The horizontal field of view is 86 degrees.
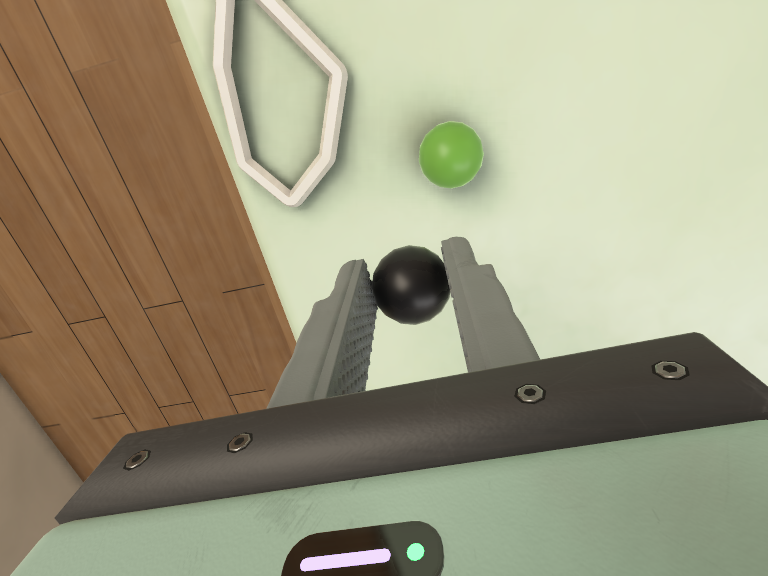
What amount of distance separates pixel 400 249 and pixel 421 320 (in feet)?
0.105

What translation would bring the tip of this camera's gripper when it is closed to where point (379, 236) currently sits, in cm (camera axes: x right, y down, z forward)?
(-1.4, -2.7, 8.6)

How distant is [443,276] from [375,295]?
3.0 centimetres

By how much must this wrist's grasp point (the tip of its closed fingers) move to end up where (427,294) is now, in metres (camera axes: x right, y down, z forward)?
(0.007, 0.009, -0.015)

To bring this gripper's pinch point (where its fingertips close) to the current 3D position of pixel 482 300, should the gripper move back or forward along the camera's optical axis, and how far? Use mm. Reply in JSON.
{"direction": "back", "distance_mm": 67}

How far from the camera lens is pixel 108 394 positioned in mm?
1288

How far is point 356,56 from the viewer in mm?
227

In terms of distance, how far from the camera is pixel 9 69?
903 mm

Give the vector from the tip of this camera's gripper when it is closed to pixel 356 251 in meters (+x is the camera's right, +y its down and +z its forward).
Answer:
(-0.029, -0.018, 0.091)

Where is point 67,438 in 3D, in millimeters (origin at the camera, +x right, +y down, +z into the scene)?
(-1052, 500, 1378)

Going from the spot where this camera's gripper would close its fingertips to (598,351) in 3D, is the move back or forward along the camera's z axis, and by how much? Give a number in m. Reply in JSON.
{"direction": "back", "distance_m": 0.115}

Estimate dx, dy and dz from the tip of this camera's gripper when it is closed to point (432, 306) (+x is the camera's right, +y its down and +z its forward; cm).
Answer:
(1.0, 1.4, -1.2)

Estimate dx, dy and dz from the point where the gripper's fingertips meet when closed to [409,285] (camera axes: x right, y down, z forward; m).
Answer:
(0.000, 0.005, -0.016)

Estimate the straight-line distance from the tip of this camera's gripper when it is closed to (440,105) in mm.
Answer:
112

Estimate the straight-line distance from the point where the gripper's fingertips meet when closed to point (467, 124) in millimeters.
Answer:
110

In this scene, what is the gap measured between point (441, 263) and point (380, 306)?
0.106 ft

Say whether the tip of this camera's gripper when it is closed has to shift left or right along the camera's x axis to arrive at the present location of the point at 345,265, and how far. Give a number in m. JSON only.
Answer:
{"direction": "left", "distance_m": 0.027}

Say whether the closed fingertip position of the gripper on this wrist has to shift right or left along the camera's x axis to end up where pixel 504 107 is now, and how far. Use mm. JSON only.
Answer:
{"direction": "right", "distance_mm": 57}

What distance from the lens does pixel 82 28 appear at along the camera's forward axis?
0.863 meters

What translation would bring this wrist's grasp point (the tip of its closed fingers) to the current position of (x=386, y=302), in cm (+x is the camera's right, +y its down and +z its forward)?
(-1.0, 1.2, -1.0)
